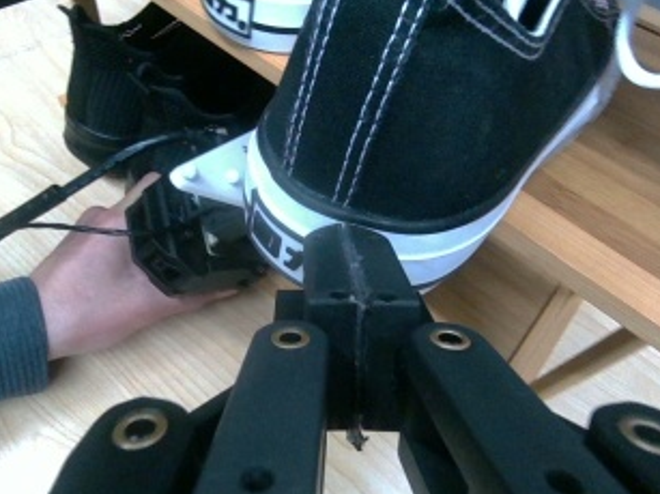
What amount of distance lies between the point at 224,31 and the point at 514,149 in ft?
0.46

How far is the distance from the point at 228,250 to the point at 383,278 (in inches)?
7.50

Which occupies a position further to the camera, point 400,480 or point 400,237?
point 400,480

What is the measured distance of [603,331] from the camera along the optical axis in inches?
15.38

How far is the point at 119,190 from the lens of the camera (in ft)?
1.26

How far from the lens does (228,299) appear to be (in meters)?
0.35

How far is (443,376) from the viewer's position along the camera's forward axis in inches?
2.57

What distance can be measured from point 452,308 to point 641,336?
20.6 centimetres

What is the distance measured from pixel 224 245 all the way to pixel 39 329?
111 mm

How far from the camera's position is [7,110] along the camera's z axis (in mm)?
412

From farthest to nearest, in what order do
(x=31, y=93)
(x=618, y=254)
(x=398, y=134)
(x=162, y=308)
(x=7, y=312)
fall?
(x=31, y=93) → (x=162, y=308) → (x=7, y=312) → (x=618, y=254) → (x=398, y=134)

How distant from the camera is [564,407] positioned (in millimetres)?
347

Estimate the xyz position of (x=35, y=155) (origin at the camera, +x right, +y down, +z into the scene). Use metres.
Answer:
(-0.258, -0.080, 0.389)

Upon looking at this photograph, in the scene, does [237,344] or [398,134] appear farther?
[237,344]

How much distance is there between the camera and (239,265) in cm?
27.8

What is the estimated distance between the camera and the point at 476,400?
61mm

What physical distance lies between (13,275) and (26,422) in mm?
110

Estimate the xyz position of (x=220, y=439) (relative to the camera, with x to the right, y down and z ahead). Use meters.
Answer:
(-0.013, 0.022, 0.053)

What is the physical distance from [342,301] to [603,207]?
15.8cm

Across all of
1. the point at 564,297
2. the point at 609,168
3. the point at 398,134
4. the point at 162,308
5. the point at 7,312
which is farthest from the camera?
the point at 564,297

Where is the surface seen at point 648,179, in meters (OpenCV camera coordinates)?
(0.137, -0.029, 0.210)

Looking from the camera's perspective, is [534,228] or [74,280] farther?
[74,280]

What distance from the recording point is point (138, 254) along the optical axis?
250mm
